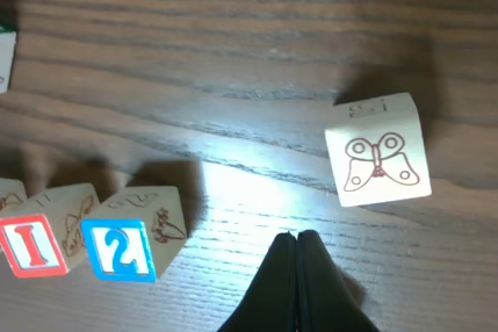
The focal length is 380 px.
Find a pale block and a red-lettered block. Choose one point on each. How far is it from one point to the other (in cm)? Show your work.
Pale block: pixel (134, 229), depth ~ 15.0 cm
Red-lettered block: pixel (37, 230), depth ~ 15.8 cm
Difference in the image plane ~ 4.5 cm
Depth difference = 15.8 - 15.0 = 0.8 cm
Distance = sqrt(difference in the image plane**2 + depth difference**2) = sqrt(4.5**2 + 0.8**2) = 4.6 cm
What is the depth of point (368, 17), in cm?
13.9
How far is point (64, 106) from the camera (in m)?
0.174
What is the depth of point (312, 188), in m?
0.163
